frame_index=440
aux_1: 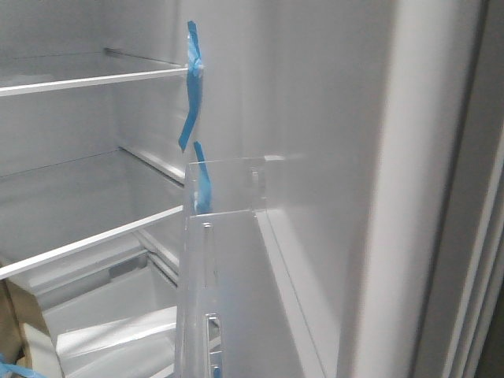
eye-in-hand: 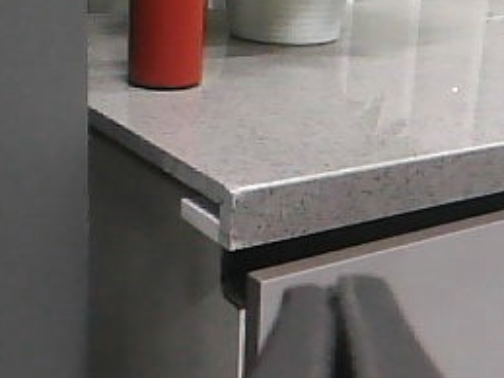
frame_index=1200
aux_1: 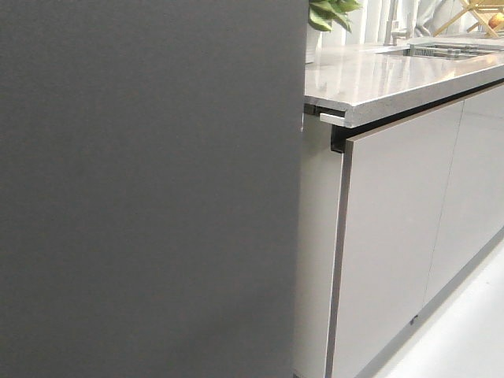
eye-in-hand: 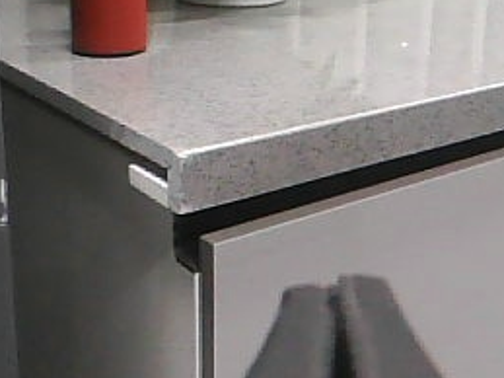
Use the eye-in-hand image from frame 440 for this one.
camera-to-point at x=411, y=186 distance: 74.4 cm
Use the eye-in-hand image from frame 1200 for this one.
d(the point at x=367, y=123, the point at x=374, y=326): 64.4 cm
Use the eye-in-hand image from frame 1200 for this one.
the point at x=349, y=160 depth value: 73.8 cm
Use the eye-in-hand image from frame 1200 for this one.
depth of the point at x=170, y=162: 66.5 cm
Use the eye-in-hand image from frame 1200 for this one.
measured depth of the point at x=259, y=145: 68.5 cm
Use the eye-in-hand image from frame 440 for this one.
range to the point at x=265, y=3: 114.6 cm
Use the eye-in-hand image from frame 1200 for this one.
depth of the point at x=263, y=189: 70.0 cm
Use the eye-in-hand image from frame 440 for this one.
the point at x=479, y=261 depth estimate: 80.8 cm
